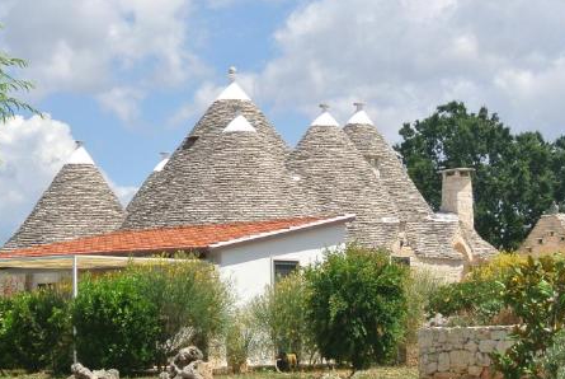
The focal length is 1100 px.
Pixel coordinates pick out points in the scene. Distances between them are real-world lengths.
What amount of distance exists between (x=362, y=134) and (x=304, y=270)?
17.9 m

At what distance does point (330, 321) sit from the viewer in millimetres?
19964

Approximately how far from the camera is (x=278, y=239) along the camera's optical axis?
24618mm

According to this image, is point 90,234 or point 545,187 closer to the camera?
point 90,234

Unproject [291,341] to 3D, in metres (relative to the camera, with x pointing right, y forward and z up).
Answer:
(0.18, 22.14, -3.08)

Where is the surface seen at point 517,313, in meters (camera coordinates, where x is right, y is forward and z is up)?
(2.78, 13.00, -1.47)

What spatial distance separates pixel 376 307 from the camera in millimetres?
19946

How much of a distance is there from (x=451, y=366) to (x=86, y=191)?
72.7 ft

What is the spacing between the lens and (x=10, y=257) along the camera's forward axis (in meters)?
26.4

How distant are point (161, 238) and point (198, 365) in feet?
33.9

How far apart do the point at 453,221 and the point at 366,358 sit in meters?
14.7

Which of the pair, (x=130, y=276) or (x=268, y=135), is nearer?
(x=130, y=276)

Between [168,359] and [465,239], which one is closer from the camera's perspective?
[168,359]

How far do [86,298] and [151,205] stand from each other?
1071 centimetres

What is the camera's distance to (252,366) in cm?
2244

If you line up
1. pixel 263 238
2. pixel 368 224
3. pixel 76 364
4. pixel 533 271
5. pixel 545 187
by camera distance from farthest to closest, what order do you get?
pixel 545 187, pixel 368 224, pixel 263 238, pixel 76 364, pixel 533 271

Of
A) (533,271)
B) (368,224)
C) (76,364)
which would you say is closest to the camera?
(533,271)

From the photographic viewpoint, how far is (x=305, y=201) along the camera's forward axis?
3187 centimetres

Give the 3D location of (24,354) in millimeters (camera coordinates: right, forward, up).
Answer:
(-5486, 23101, -3500)

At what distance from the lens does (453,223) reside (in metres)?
34.3

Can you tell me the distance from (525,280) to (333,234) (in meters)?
13.3

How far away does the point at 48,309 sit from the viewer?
22922mm

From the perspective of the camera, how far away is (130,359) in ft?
70.1
